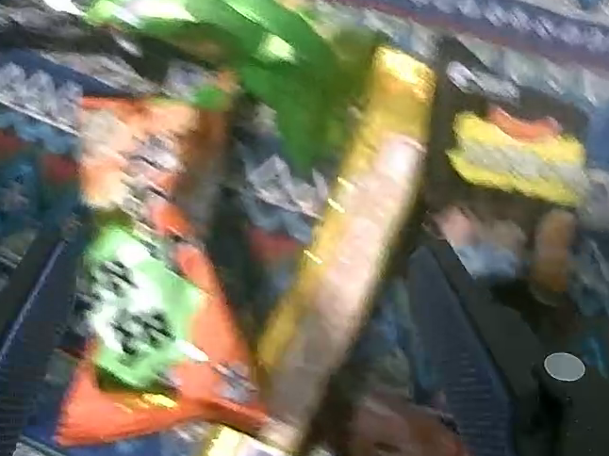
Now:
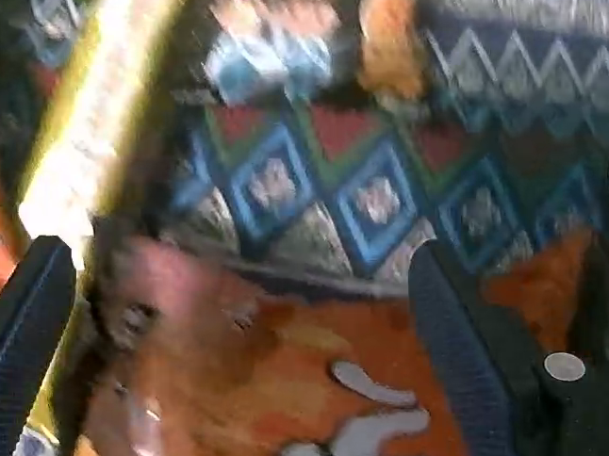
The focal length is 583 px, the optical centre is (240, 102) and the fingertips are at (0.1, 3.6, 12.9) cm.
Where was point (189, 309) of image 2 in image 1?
[419, 447]
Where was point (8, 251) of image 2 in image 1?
[260, 397]
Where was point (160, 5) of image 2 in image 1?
[393, 207]
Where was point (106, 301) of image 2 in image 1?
[350, 437]
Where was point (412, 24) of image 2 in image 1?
[570, 243]
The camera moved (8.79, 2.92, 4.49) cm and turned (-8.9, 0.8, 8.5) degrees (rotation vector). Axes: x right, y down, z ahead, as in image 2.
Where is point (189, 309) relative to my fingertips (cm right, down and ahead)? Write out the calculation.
Same point in image 1: (419, 447)
Lens distortion: too large to triangulate
Depth by eye ≈ 14.2 cm
Right of the camera ≈ -1.3 cm
Down from the camera ≈ 5.3 cm
Offset = (right, down, depth) - fingertips = (-1.3, 5.3, 14.2) - (0.1, 3.6, 12.9) = (-1.4, 1.7, 1.3) cm
Would the fingertips close on that exact spot? no
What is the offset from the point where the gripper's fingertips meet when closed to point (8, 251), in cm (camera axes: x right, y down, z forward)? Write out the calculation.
Same point in image 1: (260, 397)
Lens distortion: too large to triangulate
Depth by eye ≈ 16.1 cm
Right of the camera ≈ -7.0 cm
Down from the camera ≈ 4.5 cm
Offset = (right, down, depth) - fingertips = (-7.0, 4.5, 16.1) - (0.1, 3.6, 12.9) = (-7.1, 0.9, 3.2) cm
Would the fingertips close on that exact spot? no
